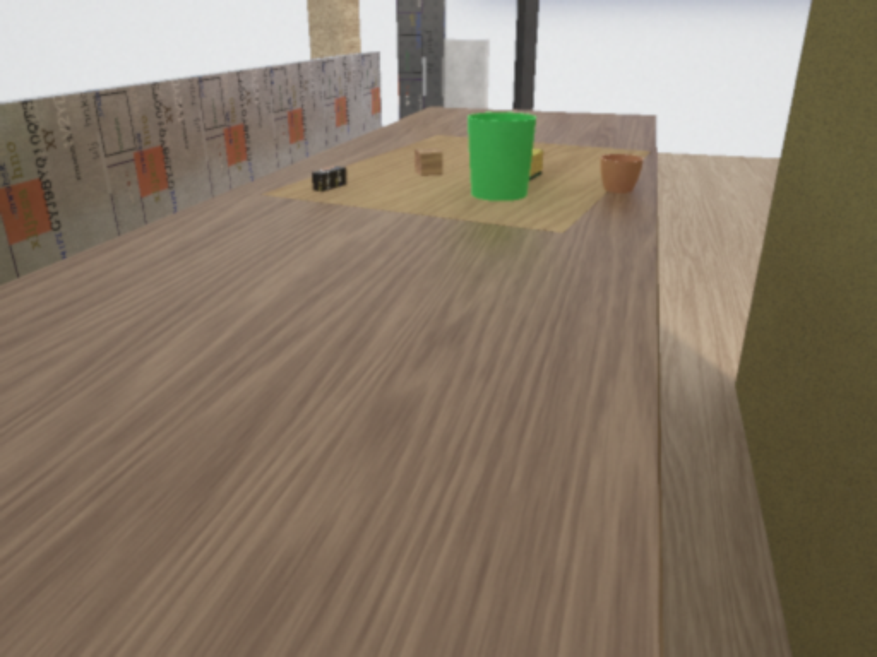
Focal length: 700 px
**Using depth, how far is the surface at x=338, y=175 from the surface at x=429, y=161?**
about 15.1 centimeters

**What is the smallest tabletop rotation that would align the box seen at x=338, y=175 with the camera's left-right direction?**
about 56°

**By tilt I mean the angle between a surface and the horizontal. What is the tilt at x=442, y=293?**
about 0°

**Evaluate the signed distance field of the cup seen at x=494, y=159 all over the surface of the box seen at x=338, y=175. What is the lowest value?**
about 18.2 centimeters

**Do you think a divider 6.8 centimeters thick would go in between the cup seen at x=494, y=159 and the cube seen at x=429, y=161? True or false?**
true

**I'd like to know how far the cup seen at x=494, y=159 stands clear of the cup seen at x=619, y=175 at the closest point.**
about 10.2 centimeters

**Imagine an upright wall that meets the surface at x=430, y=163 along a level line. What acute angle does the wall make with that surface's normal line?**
about 90°

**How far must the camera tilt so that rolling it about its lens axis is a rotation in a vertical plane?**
about 24°

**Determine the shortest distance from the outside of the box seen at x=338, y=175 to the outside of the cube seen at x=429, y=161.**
about 12.2 centimeters

